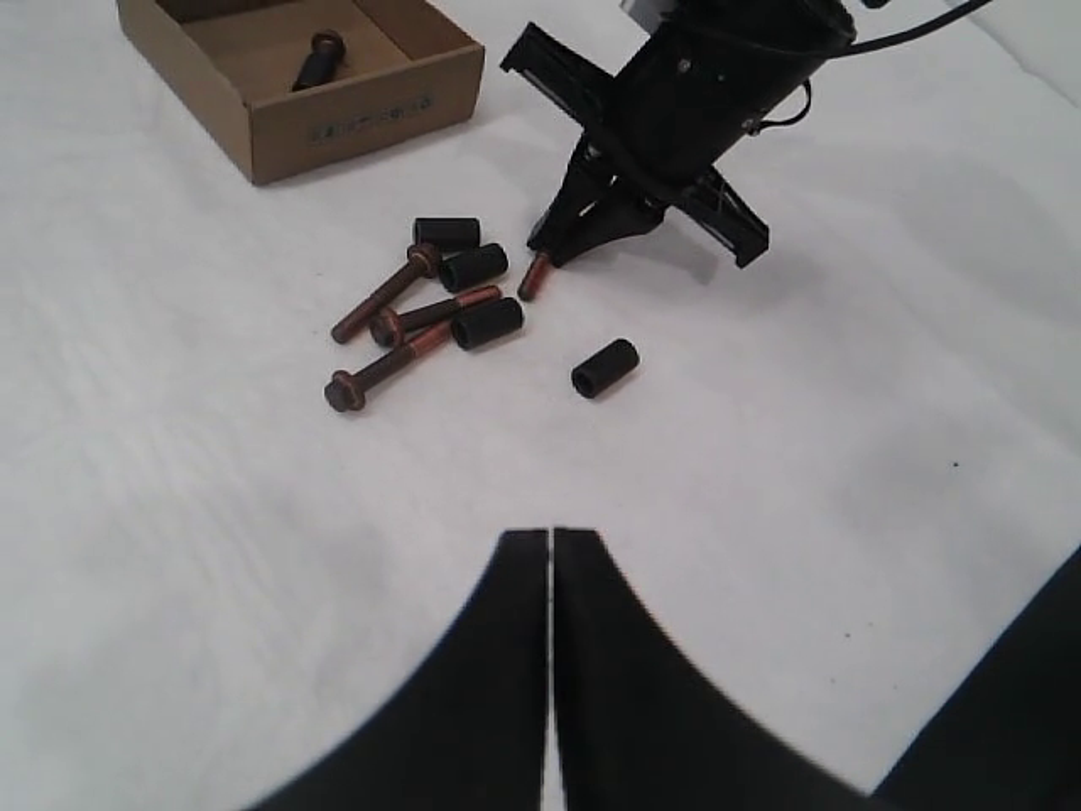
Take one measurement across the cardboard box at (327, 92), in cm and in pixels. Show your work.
Physical size ≈ 16.1 cm
Endpoints: (176, 92), (478, 92)
Size in the image = 478 − 176 = 302 px
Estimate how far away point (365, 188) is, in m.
0.448
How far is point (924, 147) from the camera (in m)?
0.602
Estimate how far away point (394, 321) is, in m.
0.385
